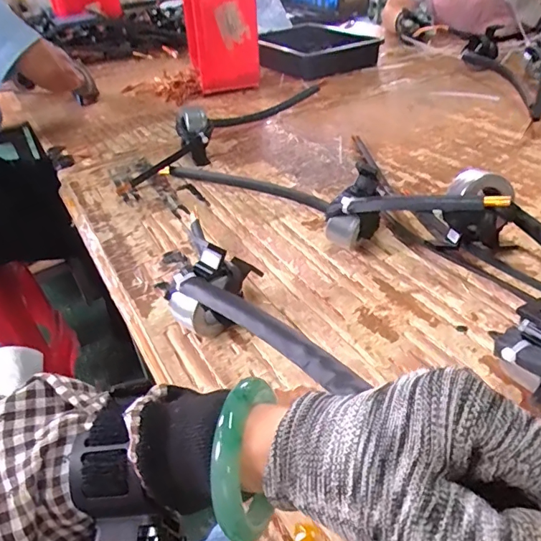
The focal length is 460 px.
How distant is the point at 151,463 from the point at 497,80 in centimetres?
101.7

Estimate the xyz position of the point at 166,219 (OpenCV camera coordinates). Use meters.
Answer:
(-0.142, -0.069, 0.629)

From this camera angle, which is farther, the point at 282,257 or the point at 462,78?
the point at 462,78

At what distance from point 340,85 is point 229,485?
0.94 meters

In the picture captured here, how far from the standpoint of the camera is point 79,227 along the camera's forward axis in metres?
0.65

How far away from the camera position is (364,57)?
110.2 cm

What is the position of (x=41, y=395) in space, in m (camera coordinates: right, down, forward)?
(-0.114, 0.063, 0.231)

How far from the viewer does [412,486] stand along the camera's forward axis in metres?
0.14

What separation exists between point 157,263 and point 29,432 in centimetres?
34.4

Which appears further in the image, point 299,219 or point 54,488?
point 299,219

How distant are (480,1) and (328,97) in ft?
2.33

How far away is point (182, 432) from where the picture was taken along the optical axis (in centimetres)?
19.8

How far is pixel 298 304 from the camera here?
0.48 meters

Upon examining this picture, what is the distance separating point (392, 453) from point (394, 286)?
352mm

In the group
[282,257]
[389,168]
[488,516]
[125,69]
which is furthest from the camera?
[125,69]

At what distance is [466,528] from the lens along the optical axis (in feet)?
0.43

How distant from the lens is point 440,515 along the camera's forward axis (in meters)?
0.14

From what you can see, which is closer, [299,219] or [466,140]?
[299,219]

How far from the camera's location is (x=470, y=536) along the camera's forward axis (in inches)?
5.14

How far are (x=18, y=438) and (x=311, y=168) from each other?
57.7cm

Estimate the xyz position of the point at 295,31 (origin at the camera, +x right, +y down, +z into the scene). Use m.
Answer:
(0.069, -0.666, 1.284)

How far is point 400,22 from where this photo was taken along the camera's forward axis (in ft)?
4.03

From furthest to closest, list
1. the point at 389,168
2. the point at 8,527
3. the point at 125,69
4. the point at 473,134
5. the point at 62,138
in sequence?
the point at 125,69
the point at 62,138
the point at 473,134
the point at 389,168
the point at 8,527
